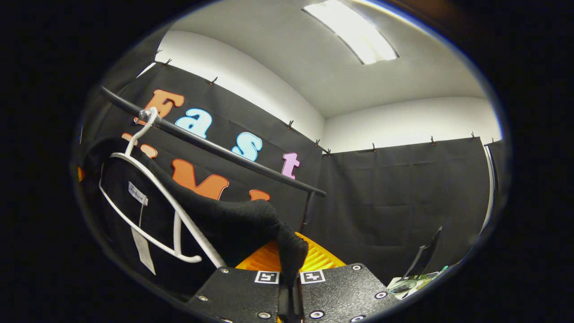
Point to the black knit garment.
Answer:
(250, 224)

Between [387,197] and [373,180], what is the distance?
0.754 feet

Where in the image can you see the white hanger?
(163, 186)

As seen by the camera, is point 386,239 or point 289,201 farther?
point 289,201

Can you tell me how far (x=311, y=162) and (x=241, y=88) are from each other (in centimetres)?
142.9

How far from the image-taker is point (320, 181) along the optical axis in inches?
60.63

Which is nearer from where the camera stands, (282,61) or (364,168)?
(364,168)

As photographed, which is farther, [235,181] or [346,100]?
[346,100]

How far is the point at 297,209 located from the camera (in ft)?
4.330

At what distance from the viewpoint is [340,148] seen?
2.193 m

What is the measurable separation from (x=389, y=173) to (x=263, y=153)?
1108 mm

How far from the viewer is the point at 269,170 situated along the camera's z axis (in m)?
0.297

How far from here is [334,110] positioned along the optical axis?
2.548 metres

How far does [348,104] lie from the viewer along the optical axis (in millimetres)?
2269

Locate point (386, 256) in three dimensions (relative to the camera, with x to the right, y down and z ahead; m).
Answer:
(0.778, 0.820, 0.707)

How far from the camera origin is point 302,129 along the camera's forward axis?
7.763 feet

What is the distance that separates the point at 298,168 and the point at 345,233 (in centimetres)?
82.6

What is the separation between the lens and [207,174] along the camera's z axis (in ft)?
2.808

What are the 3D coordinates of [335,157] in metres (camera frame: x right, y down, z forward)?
(0.530, -0.099, 1.551)
